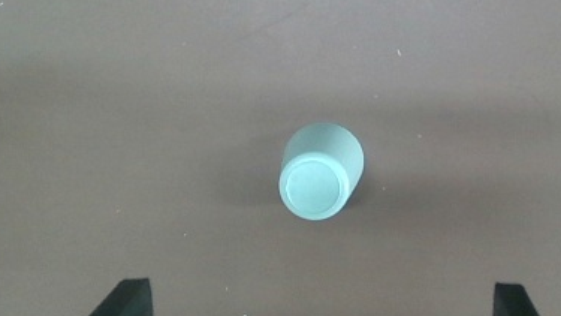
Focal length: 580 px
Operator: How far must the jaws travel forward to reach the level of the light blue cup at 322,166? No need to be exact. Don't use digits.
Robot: Two hundred ninety-four millimetres.
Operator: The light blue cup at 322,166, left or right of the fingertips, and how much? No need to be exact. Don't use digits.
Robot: Left twenty-two millimetres.
